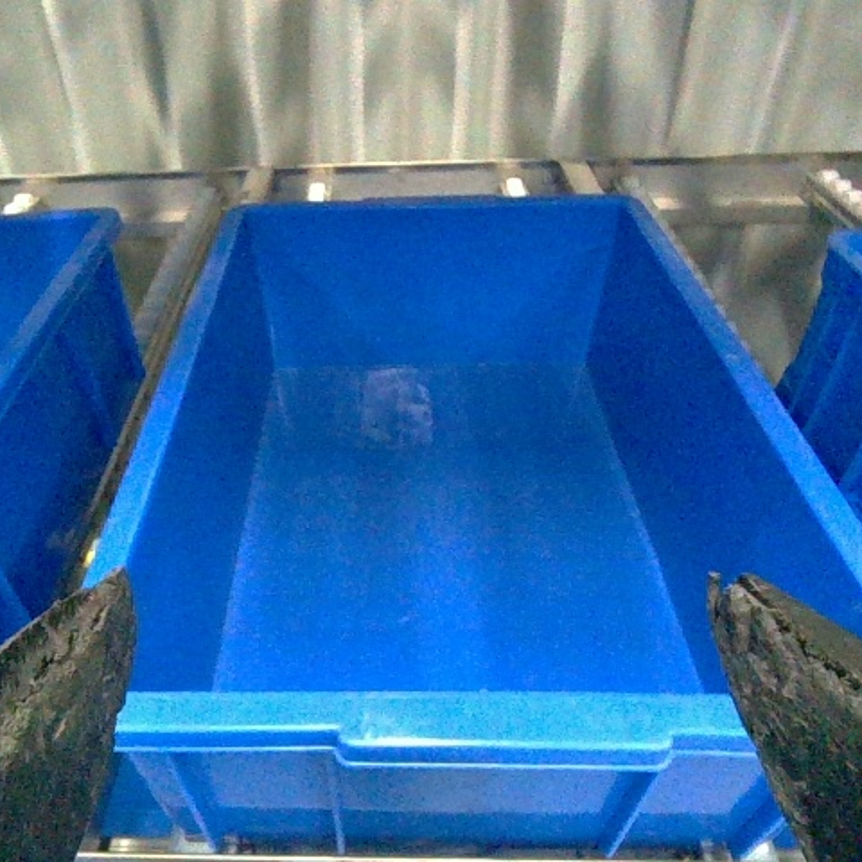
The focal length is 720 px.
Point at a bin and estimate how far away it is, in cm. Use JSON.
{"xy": [460, 444], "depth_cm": 64.4}
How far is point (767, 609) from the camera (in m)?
0.088
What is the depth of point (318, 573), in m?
0.536
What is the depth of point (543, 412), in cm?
67.4
